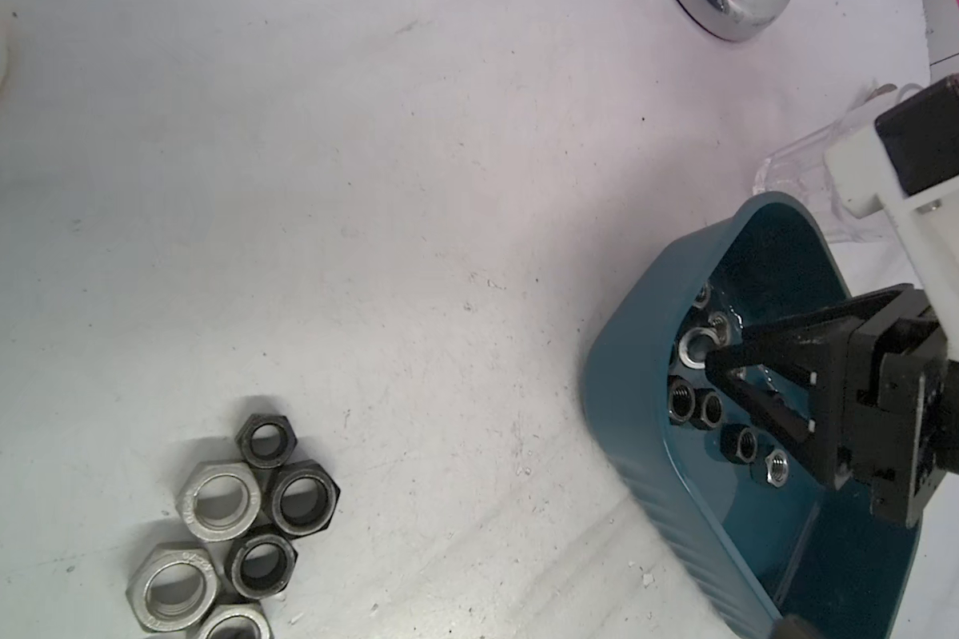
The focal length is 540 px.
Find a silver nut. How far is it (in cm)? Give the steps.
Pixel: (164, 616)
Edge pixels: (143, 562), (204, 614)
Apparent size = sqrt((204 - 143)^2 + (614 - 562)^2) = 80 px
Real size: about 2.5 cm
Distance from the camera = focal length * real size / apparent size = 540 * 2.5 / 80 = 16.9 cm
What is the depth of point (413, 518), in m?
0.23
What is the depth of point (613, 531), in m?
0.29
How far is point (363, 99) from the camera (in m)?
0.22
